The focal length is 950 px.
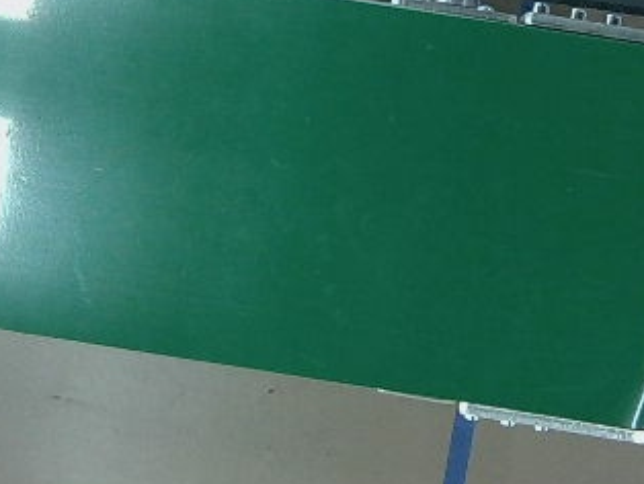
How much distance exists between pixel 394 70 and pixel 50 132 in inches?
5.39

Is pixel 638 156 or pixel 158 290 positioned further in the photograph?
pixel 158 290

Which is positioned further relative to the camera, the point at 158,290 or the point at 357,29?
the point at 158,290

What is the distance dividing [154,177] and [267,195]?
0.147 feet

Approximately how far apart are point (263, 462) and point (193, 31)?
210 millimetres

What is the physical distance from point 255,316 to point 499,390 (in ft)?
0.332

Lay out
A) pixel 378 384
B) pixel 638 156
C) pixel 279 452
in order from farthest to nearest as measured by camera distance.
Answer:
1. pixel 279 452
2. pixel 378 384
3. pixel 638 156

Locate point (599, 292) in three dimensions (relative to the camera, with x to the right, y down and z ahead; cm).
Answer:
(10.9, 2.0, 36.7)

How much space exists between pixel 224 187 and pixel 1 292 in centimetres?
9.9

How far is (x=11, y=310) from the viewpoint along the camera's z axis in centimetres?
39.3

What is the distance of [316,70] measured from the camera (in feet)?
1.198

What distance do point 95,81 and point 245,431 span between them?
18.2 centimetres

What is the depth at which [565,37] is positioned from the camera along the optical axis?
0.352m

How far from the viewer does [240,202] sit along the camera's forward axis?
0.377 metres

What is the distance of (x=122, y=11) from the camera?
370 mm

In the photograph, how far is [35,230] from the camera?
38.7 cm

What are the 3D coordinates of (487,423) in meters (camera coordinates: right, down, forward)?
(0.078, 0.086, 0.449)

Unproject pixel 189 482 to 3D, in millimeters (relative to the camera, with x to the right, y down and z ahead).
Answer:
(-62, 114, 468)

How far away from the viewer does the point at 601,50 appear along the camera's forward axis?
352 mm

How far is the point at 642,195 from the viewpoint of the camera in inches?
14.16

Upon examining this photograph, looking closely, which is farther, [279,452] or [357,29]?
[279,452]

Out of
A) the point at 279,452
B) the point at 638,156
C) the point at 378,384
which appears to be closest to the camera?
the point at 638,156

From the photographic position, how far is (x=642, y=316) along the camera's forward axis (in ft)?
1.203
